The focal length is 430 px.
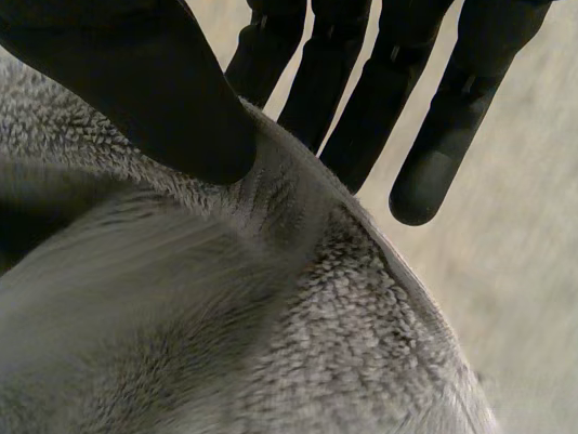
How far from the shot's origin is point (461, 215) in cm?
64.3

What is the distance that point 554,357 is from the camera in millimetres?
607

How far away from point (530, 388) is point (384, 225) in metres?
0.314

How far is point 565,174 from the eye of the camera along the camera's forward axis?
23.20 inches

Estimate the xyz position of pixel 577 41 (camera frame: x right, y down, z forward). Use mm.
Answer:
(392, -239, 576)

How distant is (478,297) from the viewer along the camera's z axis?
64.0cm

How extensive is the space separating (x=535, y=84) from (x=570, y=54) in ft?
0.184

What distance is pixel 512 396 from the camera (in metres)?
0.630

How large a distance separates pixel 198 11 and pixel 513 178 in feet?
2.046

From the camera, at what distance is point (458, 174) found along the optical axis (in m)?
0.642

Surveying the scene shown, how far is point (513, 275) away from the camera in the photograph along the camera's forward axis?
0.621m

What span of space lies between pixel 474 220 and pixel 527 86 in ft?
0.667

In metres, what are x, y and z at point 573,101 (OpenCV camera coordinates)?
(0.389, -0.159, 0.581)

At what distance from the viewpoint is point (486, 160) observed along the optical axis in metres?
0.626

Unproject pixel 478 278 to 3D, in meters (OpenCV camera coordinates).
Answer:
(0.283, 0.092, 0.638)

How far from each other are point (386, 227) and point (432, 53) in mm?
276

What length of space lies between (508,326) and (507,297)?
0.043 meters

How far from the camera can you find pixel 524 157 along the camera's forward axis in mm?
607
